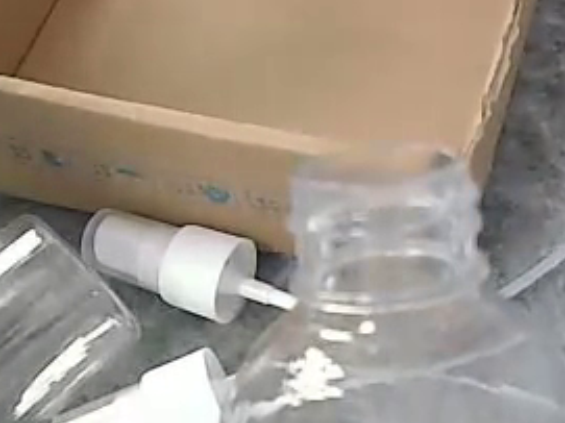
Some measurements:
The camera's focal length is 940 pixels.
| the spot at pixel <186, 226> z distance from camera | 0.270 meters |
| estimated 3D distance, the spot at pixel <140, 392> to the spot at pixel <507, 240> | 0.109 meters |
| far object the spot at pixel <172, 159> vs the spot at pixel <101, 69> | the spot at pixel <101, 69> |
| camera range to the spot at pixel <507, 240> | 0.265 meters |
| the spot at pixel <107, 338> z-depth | 0.269 meters |
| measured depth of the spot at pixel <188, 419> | 0.235 meters |
